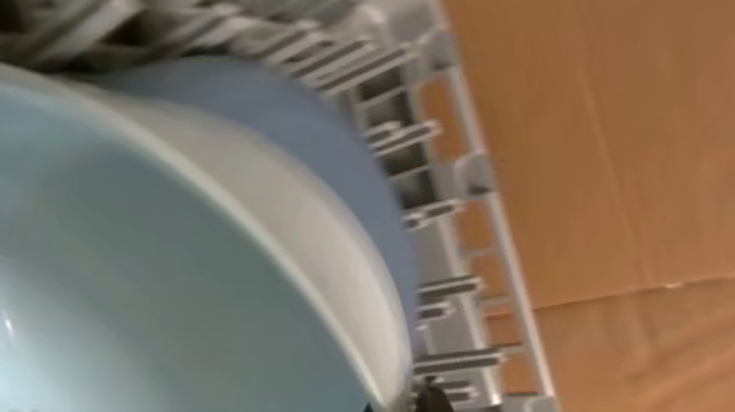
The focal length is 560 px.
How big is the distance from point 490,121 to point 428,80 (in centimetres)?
11.2

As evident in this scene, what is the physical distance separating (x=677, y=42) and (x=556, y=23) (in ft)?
0.309

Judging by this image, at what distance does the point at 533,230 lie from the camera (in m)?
0.502

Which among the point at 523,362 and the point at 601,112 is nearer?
the point at 523,362

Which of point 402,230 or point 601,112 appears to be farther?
point 601,112

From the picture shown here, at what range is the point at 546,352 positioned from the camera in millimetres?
519

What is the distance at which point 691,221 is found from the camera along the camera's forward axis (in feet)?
1.424

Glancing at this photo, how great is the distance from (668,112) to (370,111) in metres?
0.233

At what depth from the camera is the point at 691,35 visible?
413 millimetres

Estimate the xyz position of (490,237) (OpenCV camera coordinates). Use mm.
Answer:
(94, 24, 422)

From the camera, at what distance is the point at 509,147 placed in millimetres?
499

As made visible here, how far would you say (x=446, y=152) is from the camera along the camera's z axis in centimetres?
42.4

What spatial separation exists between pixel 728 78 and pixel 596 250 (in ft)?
0.550

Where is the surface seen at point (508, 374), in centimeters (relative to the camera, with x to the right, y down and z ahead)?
(10.8, 13.0, 41.9)

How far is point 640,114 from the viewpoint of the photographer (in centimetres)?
44.0

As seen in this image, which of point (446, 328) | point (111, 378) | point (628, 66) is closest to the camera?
point (111, 378)

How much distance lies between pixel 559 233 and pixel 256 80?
0.342 m

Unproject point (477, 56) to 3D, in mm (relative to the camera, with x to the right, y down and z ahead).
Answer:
(98, -133, 500)

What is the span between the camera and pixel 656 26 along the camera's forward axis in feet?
1.390

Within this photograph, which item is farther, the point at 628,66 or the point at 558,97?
the point at 558,97

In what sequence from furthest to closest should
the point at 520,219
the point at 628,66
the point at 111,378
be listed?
the point at 520,219, the point at 628,66, the point at 111,378

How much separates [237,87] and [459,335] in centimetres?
25.5

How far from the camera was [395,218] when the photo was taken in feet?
0.918
